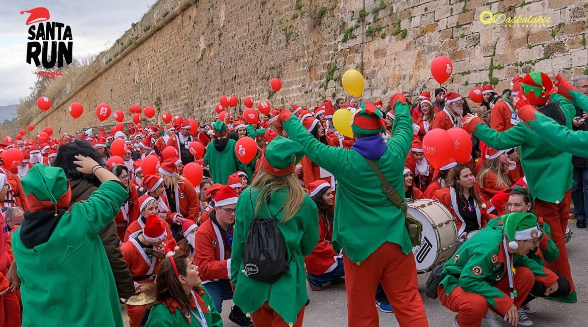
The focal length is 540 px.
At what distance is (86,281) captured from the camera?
8.60ft

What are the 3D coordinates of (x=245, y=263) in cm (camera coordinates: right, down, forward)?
(-27, 55, 298)

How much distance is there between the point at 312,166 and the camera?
19.5 ft

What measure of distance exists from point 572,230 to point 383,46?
564 cm

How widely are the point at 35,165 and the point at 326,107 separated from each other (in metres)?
6.55

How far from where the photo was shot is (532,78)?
4.10 meters

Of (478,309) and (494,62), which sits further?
(494,62)

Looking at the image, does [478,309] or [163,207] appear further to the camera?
[163,207]

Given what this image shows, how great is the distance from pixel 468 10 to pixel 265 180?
6.87 metres

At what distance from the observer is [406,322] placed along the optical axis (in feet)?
10.4

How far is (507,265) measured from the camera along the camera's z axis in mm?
3574

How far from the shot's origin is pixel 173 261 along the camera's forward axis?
314 centimetres

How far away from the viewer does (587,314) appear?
394cm

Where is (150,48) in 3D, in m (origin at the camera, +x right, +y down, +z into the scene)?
(-7.24, -5.80, 27.11)

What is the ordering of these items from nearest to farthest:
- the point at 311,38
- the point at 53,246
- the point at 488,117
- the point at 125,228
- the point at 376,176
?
1. the point at 53,246
2. the point at 376,176
3. the point at 125,228
4. the point at 488,117
5. the point at 311,38

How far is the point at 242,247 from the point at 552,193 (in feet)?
7.79

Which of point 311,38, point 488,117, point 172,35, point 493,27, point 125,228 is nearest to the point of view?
point 125,228

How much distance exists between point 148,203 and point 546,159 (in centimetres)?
316

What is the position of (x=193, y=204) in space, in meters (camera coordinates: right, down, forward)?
(-1.06, 0.43, 5.64)

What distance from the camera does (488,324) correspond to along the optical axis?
3.75 metres

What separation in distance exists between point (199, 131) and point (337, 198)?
9282mm

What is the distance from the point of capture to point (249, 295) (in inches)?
118

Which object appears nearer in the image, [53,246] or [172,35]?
[53,246]
